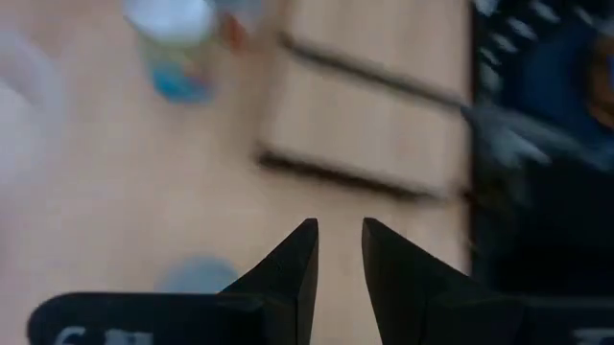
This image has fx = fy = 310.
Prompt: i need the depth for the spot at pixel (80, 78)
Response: 0.298 m

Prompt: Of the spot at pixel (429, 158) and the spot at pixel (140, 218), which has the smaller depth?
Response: The spot at pixel (140, 218)

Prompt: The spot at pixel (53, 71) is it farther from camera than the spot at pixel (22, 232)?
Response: Yes

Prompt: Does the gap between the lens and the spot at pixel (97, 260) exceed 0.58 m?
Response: No

